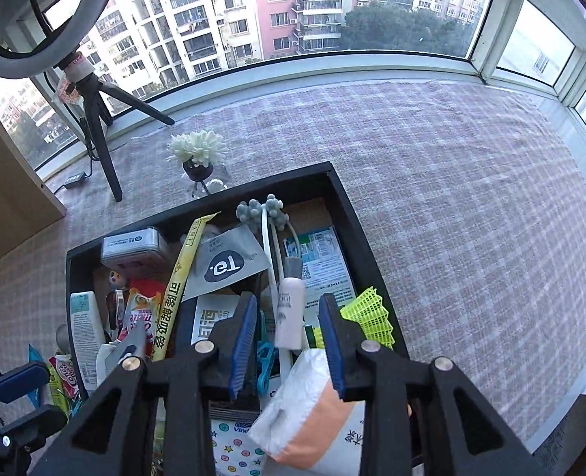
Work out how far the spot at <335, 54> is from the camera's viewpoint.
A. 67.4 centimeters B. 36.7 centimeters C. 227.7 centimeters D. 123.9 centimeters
B. 36.7 centimeters

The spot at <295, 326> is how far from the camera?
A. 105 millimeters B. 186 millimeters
B. 186 millimeters

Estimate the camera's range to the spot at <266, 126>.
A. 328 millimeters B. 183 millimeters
A. 328 millimeters

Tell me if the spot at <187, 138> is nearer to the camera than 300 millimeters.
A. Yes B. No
A. Yes

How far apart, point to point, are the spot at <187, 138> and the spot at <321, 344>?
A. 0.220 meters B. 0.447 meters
A. 0.220 meters

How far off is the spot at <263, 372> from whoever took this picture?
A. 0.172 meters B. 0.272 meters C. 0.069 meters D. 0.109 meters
A. 0.172 meters

